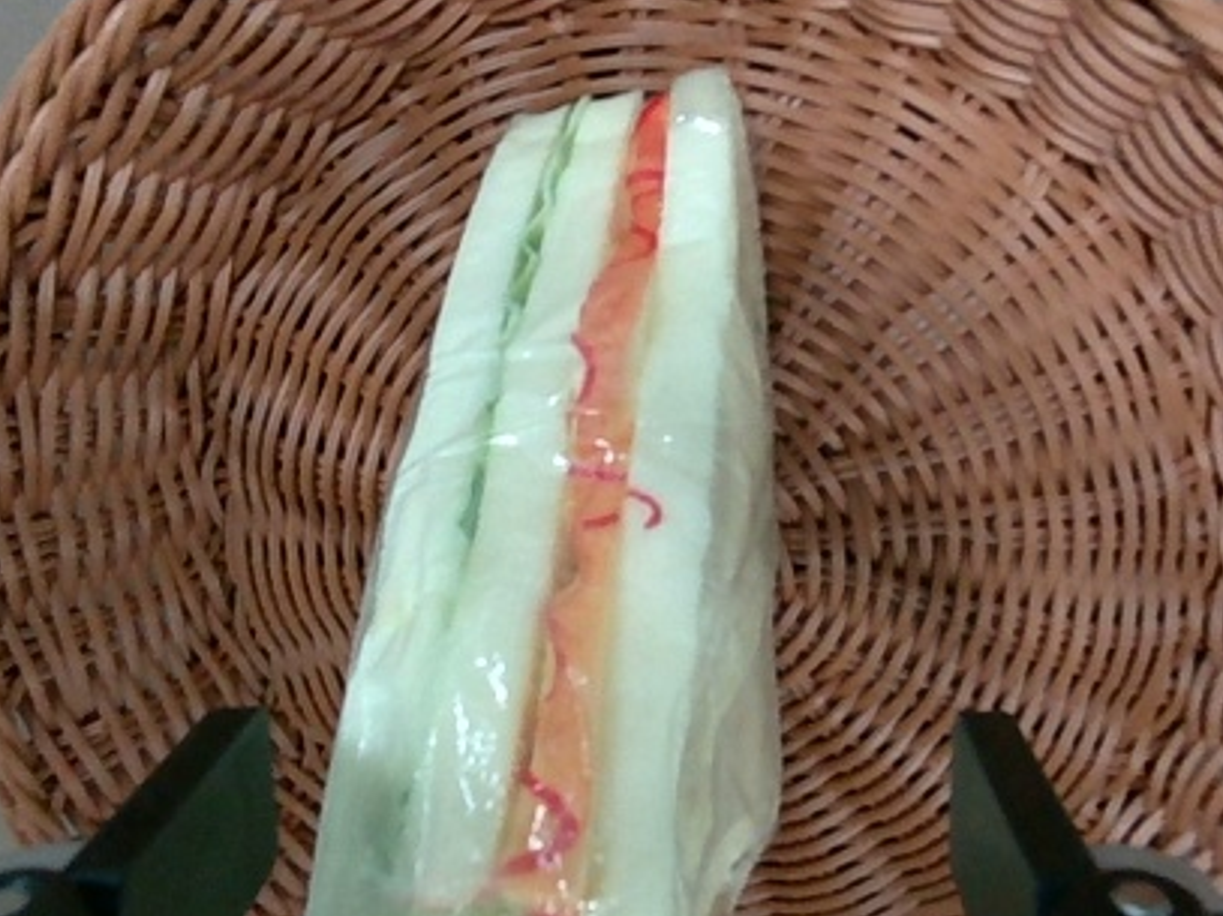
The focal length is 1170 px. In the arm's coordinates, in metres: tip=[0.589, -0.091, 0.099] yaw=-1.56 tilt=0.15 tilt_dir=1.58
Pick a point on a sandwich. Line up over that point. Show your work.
Sandwich: at (566, 611)
Going straight down, the gripper lands at: (622, 727)
Error right in the image ≈ -0.006 m
Error up in the image ≈ 0.019 m
Image right, in the arm's axes = (cos(yaw), sin(yaw)) = (cos(-1.56), sin(-1.56)) = (0.011, -1.000)
Image up, in the arm's axes = (-sin(yaw), cos(yaw)) = (1.000, 0.011)
Move = error right × image right + error up × image up = -0.006 × (0.011, -1.000) + 0.019 × (1.000, 0.011) = (0.019, 0.006) m
Goal = tip + move = (0.589, -0.091) + (0.019, 0.006) = (0.608, -0.085) m
Distance to move = √(0.019² + 0.006²) = 0.01992 m
Lined up before the move (within 0.02 m)? 0.01992 < 0.02, so yes
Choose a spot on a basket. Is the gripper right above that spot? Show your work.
Basket: at (1152, 310)
Going straight down, the gripper lands at: (622, 727)
Error right in the image ≈ 0.088 m
Error up in the image ≈ 0.049 m
Image right, in the arm's axes = (cos(yaw), sin(yaw)) = (cos(-1.56), sin(-1.56)) = (0.011, -1.000)
Image up, in the arm's axes = (-sin(yaw), cos(yaw)) = (1.000, 0.011)
Move = error right × image right + error up × image up = 0.088 × (0.011, -1.000) + 0.049 × (1.000, 0.011) = (0.050, -0.087) m
Goal = tip + move = (0.589, -0.091) + (0.050, -0.087) = (0.639, -0.178) m
Distance to move = √(0.050² + (-0.087)²) = 0.100 m
Lined up (within 0.02 m)? 0.100 ≥ 0.02, so no
